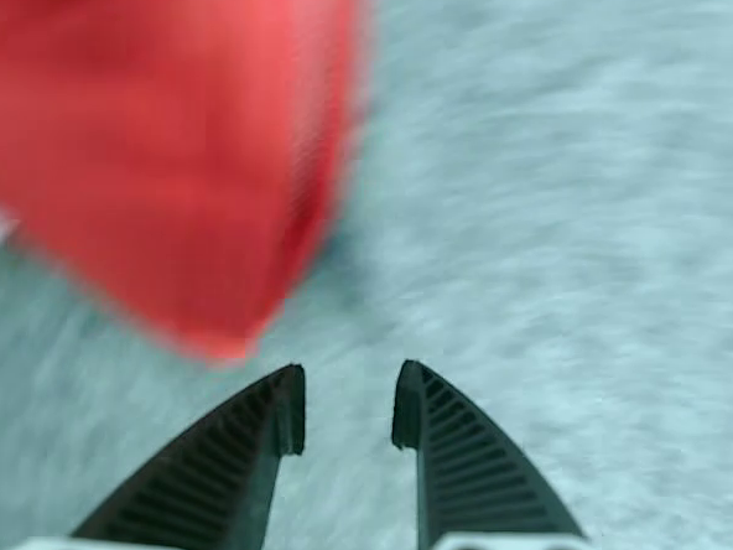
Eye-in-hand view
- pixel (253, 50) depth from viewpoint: 5.5 inches
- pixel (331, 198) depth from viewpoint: 5.8 inches
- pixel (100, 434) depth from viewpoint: 6.2 inches
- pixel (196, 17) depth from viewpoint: 5.4 inches
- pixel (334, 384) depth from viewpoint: 6.1 inches
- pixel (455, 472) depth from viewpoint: 3.7 inches
